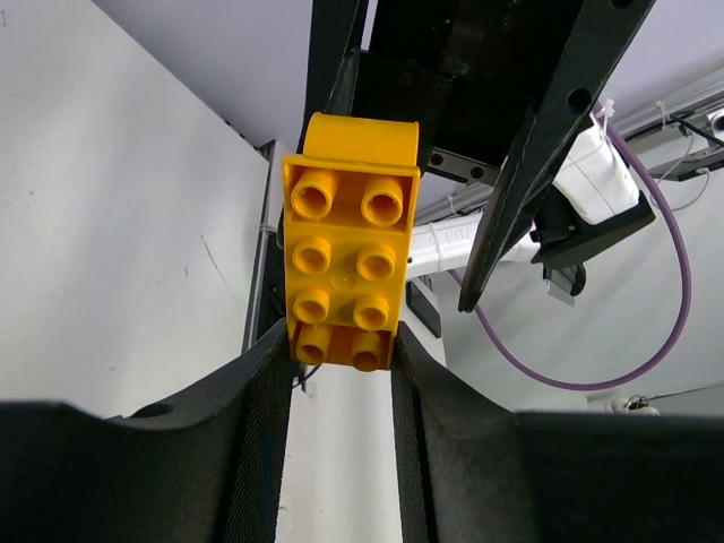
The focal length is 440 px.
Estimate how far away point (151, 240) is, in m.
0.453
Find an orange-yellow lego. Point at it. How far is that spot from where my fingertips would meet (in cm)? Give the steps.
Where the fingertips would meet: pixel (342, 327), depth ≈ 14.9 cm
Orange-yellow lego: pixel (351, 189), depth ≈ 10.5 cm
Ahead = object depth − fingertip depth = 10.5 − 14.9 = -4.4 cm
Right of the fingertips ≈ 0.4 cm
Down from the fingertips ≈ -3.8 cm
Straight-line distance = √(ahead² + right² + down²) = √((-4.4)² + 0.4² + (-3.8)²) = 5.8 cm
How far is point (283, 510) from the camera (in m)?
0.473
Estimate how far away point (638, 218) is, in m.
0.432
